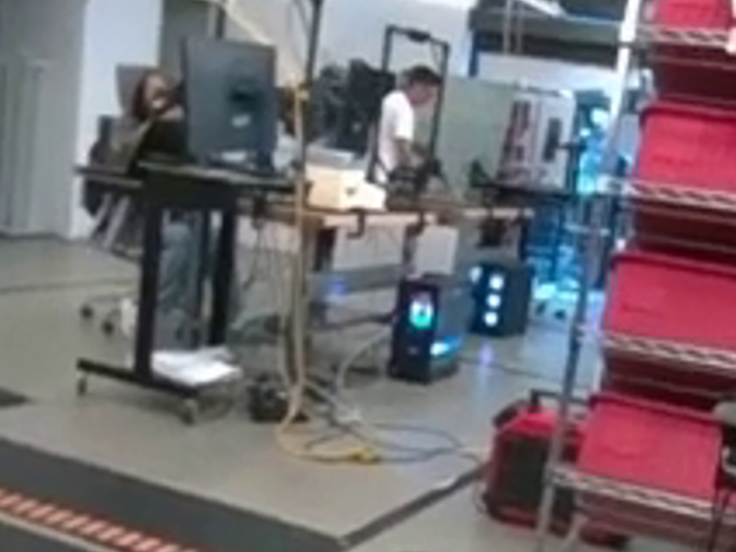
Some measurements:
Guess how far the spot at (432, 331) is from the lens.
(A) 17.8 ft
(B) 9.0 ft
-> (A)
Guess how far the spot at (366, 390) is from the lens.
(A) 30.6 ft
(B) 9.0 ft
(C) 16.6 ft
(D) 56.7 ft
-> (C)
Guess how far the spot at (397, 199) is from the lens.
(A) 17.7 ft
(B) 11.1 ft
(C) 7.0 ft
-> (A)
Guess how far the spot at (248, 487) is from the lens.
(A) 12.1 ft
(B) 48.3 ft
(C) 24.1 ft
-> (A)
